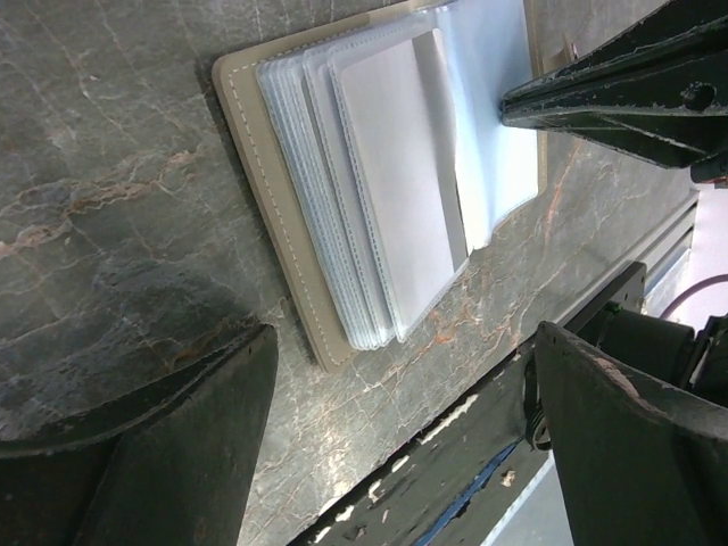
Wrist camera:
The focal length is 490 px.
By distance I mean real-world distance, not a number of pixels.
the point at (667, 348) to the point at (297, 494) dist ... 26 cm.
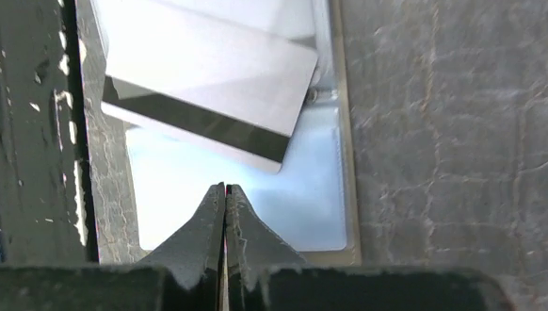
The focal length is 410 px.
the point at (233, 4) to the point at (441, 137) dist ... 10 cm.
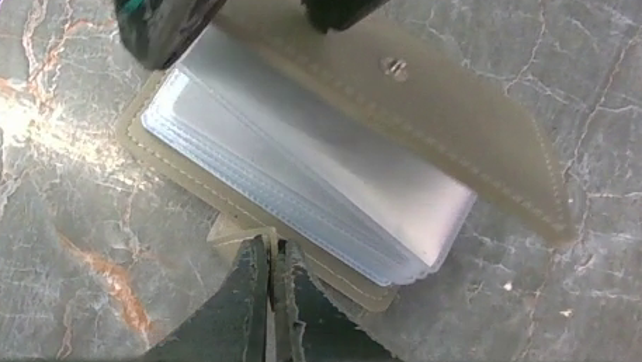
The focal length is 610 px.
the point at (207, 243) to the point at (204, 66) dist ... 6 cm.
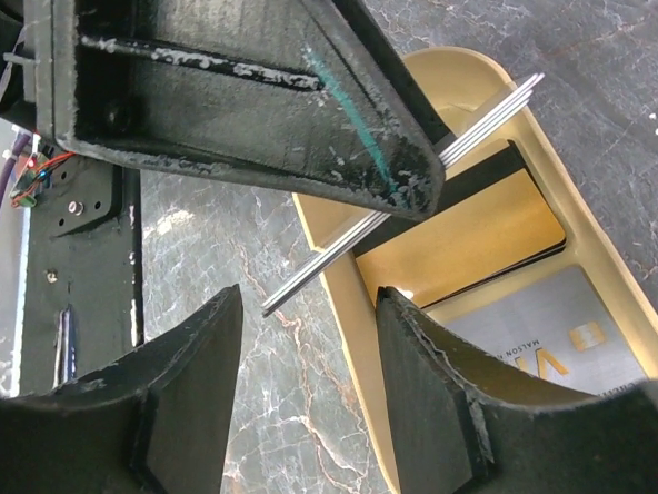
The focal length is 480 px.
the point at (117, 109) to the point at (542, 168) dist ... 17 cm.
